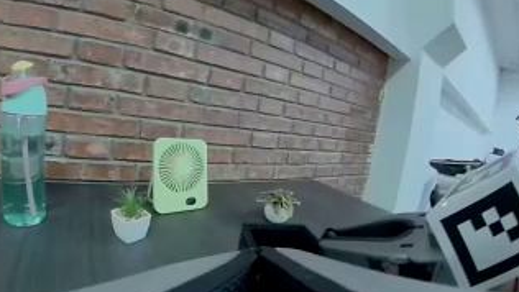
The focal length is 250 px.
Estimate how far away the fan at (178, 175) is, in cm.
57.5
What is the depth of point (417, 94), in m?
1.181
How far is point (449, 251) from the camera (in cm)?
12.6
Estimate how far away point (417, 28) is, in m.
1.158
